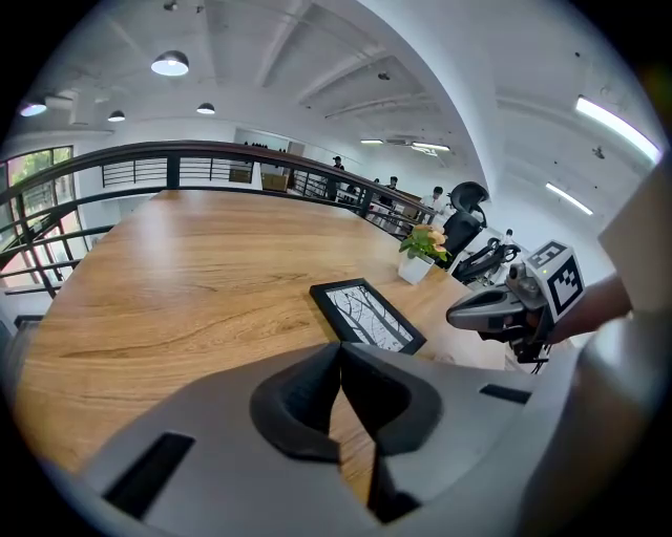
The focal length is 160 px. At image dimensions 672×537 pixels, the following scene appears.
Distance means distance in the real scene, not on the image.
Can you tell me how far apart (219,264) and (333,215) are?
587 millimetres

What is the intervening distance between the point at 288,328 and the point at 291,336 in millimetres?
10

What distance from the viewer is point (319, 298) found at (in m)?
0.217

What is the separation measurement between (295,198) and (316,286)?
30.70 inches

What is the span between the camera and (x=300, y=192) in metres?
5.156

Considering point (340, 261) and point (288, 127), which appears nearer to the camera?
point (340, 261)

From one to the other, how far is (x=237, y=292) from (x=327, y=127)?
6762mm

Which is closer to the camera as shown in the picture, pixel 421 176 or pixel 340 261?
pixel 340 261

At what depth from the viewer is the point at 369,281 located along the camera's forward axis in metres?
0.315

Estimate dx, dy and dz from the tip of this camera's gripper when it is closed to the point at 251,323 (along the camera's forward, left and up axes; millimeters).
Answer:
(49, 103, -10)

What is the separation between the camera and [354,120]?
4.361 m

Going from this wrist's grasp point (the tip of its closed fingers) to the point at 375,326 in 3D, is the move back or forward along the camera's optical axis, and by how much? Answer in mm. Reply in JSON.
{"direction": "forward", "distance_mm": 93}

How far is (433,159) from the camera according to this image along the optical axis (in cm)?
395.9

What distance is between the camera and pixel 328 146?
5040mm

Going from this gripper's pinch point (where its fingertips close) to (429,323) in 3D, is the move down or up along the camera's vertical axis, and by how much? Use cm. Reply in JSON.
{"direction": "down", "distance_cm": 5.1}

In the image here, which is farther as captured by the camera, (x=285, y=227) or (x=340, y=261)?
(x=285, y=227)

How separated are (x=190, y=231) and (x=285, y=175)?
233.84 inches

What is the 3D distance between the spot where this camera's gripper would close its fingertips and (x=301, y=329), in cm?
8.4

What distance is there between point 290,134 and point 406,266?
21.129 ft

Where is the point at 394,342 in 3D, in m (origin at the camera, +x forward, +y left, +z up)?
(0.188, -0.076, -0.099)

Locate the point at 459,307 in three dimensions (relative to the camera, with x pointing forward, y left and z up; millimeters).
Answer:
(196, -182, -61)

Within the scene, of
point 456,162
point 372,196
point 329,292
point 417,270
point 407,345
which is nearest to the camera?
point 407,345

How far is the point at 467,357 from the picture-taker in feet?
0.668

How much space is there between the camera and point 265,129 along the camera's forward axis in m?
4.049

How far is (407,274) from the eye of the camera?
36.2 centimetres

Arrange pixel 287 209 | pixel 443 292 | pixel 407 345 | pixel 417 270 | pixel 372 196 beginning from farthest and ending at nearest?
pixel 372 196, pixel 287 209, pixel 443 292, pixel 417 270, pixel 407 345

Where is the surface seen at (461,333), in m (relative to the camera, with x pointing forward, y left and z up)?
(0.255, -0.252, -0.134)
